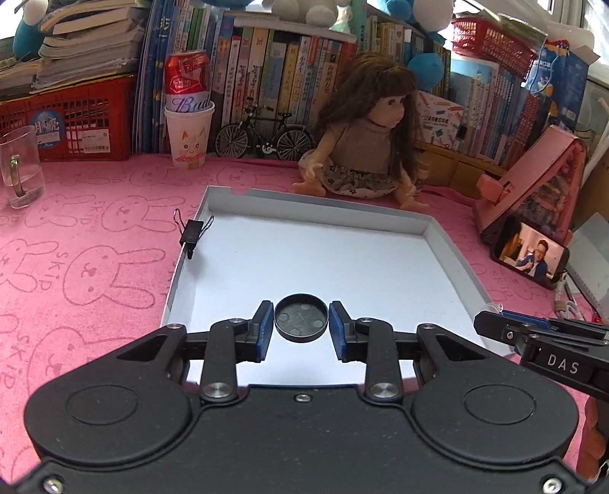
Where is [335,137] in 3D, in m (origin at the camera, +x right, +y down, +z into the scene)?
(0.049, -0.159, 0.418)

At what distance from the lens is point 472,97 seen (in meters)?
0.459

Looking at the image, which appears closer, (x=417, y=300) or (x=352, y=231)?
(x=417, y=300)

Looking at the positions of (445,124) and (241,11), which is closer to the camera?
(241,11)

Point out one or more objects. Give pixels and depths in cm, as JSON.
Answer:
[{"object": "doll", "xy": [365, 152], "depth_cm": 42.1}, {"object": "black binder clip", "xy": [192, 232], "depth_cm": 24.4}, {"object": "red can", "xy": [187, 76], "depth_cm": 31.8}, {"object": "toy bicycle", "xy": [263, 137], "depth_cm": 47.7}, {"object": "black round cap", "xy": [302, 318], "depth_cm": 16.3}, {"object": "shallow white box lid", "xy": [430, 232], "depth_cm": 37.4}]

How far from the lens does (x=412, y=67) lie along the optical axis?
43.3 cm

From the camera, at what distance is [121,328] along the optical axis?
188 mm

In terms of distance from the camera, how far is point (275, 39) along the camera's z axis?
15.61 inches

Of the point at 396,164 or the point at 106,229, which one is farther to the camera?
the point at 396,164

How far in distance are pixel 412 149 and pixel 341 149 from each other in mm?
127

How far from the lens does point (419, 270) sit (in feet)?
1.066

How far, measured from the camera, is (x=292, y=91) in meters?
0.458

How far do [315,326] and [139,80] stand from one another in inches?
18.41

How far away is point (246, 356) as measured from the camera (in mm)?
97

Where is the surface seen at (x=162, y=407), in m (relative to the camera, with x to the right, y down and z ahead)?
(-0.031, 0.037, 0.049)

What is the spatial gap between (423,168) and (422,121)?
0.328ft

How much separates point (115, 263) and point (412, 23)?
2.093 feet

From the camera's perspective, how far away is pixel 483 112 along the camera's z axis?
0.479 meters
